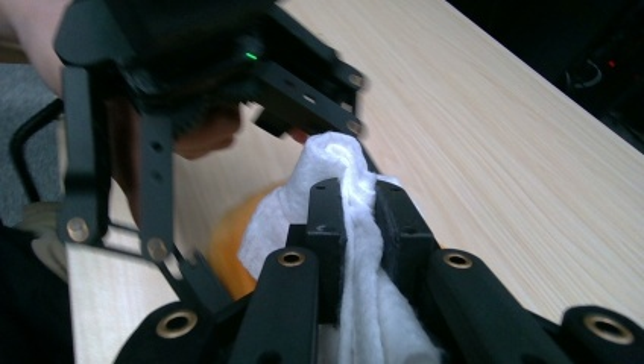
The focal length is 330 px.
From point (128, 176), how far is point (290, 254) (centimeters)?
8.8
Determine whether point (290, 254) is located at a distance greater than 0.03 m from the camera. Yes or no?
Yes.
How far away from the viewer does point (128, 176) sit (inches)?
4.9
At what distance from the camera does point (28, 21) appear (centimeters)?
13.9
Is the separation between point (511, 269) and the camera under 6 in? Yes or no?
No.
